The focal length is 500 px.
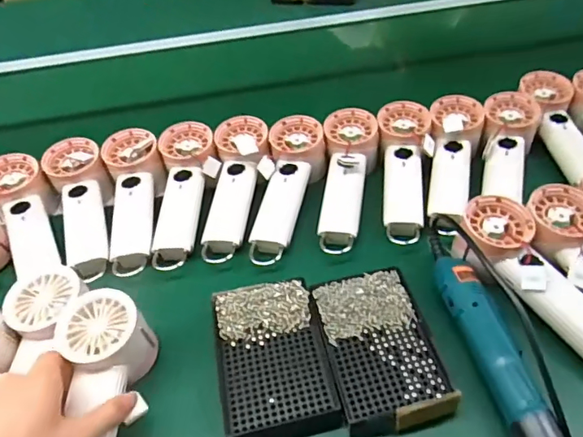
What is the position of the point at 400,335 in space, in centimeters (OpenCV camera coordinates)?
(9.4, 10.1, 42.5)

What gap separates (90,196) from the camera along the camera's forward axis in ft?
1.876

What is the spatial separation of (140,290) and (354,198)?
0.242m

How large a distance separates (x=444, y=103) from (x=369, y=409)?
38.7cm

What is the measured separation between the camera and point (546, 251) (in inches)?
17.70

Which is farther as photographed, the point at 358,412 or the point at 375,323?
the point at 375,323

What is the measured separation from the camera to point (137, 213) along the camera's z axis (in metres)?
0.550

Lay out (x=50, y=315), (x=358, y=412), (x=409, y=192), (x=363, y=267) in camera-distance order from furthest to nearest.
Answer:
(x=409, y=192)
(x=363, y=267)
(x=50, y=315)
(x=358, y=412)

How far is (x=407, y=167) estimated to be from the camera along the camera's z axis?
21.99 inches

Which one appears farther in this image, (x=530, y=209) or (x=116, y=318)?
(x=530, y=209)

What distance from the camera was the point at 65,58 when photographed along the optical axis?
38.56 inches

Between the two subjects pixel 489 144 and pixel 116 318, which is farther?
pixel 489 144

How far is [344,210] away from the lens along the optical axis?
0.535 meters

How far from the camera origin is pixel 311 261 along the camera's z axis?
506 mm

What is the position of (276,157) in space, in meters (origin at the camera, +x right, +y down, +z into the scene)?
(-0.017, -0.071, 0.577)

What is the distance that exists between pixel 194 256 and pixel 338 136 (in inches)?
8.61

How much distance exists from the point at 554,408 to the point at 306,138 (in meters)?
0.375

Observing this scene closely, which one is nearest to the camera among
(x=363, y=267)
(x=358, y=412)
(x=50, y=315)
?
(x=358, y=412)

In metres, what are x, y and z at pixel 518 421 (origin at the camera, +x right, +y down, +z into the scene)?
(0.164, 0.147, 0.354)

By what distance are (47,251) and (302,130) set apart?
1.014 feet

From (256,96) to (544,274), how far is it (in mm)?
609

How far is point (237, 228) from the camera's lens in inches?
20.86

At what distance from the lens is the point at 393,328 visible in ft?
1.408
